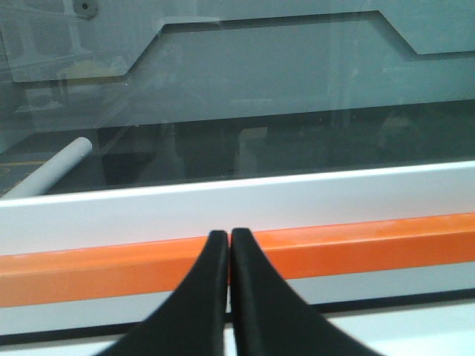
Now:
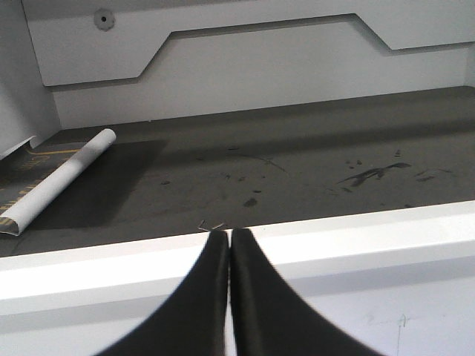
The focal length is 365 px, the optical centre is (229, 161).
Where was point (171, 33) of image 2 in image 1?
[164, 25]
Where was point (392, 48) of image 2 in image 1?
[418, 52]
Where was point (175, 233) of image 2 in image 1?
hidden
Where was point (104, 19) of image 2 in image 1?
[85, 7]
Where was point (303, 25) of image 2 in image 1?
[317, 22]
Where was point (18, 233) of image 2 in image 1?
out of view
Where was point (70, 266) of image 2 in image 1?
out of view
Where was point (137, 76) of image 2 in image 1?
[123, 74]
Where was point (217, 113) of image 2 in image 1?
[214, 119]
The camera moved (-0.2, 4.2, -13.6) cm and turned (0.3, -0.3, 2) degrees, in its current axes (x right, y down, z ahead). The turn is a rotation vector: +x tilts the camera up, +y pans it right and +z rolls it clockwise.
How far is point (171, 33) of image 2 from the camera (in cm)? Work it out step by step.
Match in image 1: (164, 25)
Lens distortion: small
Corrected for the turn = (164, 25) rotated by (-0.3, 0.3, -2) degrees = (161, 30)
Parallax in x = 161 - 171 = -10 px
Pixels from centre = 161 - 229 = -68 px
Depth = (focal length * move right - pixels from centre * move ahead) / parallax = (365 * (-0.2) - (-68) * (-13.6)) / (-10) = (-73 - 924.8) / (-10) = -997.8 / (-10) = 99.8 cm
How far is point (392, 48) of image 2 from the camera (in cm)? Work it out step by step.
Match in image 1: (418, 52)
Lens distortion: small
Corrected for the turn = (418, 52) rotated by (-0.3, 0.3, -2) degrees = (416, 47)
Parallax in x = 416 - 392 = 24 px
Pixels from centre = 416 - 229 = 187 px
Depth = (focal length * move right - pixels from centre * move ahead) / parallax = (365 * (-0.2) - 187 * (-13.6)) / 24 = (-73 - (-2543.2)) / 24 = 2470.2 / 24 = 102.9 cm
